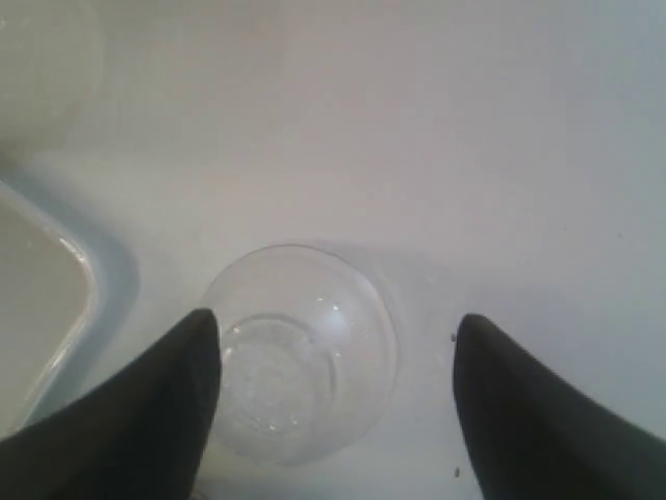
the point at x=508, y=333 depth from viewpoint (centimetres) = 21.9
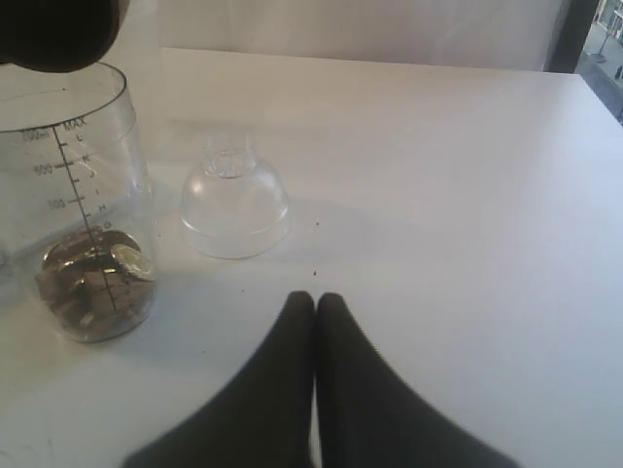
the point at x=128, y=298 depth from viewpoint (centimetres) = 28.5
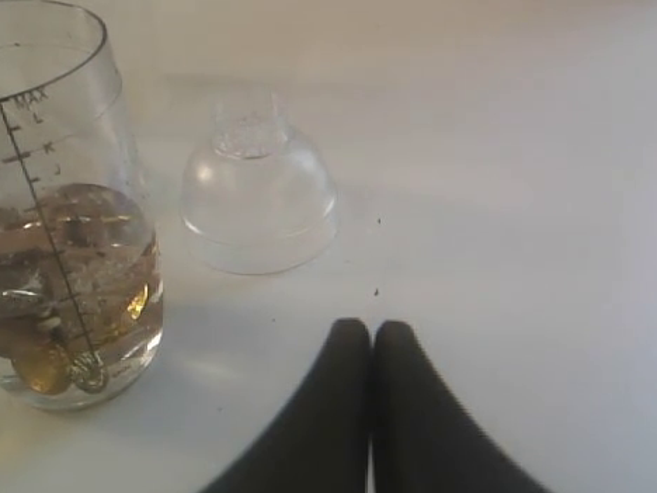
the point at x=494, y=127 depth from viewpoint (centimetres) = 47.8
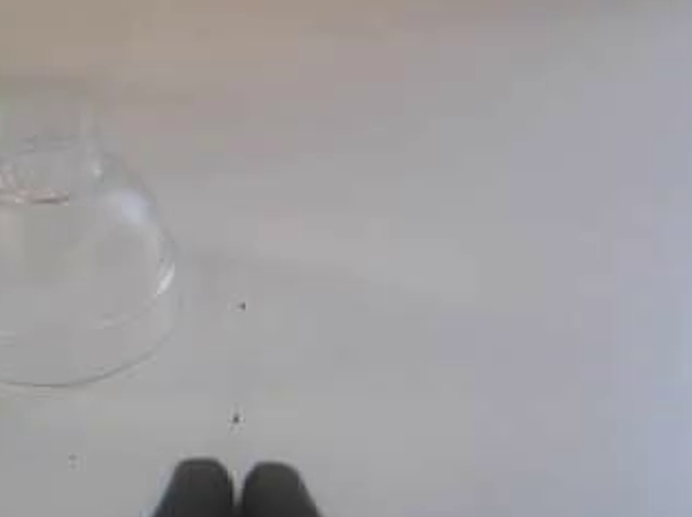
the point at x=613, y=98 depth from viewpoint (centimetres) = 56.1
